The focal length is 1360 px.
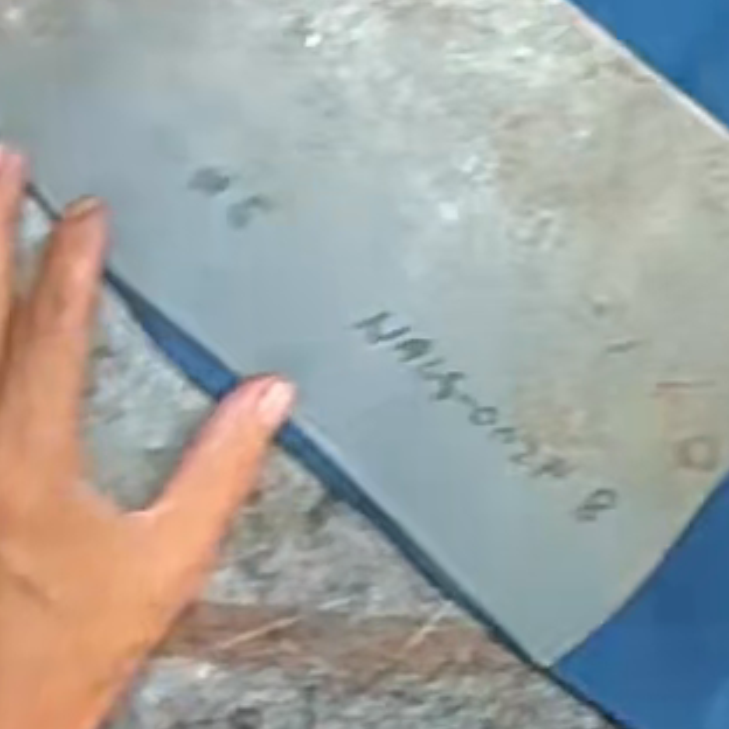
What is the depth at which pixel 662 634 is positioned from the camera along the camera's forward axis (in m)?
0.404

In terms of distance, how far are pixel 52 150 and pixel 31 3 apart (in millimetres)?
42

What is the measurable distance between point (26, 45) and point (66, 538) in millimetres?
141

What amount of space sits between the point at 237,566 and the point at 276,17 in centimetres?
16.2

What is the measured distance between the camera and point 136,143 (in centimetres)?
39.7

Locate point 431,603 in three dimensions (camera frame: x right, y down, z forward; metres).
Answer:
(0.020, 0.071, 0.414)

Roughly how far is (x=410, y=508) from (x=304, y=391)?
4.7 cm

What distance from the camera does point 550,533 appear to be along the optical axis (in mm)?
405

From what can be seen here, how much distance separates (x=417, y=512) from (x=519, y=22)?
0.148m

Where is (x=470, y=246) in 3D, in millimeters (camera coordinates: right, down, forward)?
(31, -35, 398)

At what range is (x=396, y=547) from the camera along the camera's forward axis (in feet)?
1.351

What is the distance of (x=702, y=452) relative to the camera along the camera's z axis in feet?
1.314

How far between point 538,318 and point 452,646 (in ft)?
0.335

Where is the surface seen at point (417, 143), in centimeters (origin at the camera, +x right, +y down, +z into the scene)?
(1.5, -6.5, 39.6)

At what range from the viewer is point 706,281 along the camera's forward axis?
1.305ft

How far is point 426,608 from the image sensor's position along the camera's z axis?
41.4 cm

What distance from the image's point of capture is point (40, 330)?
370 mm

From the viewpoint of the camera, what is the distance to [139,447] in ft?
1.337
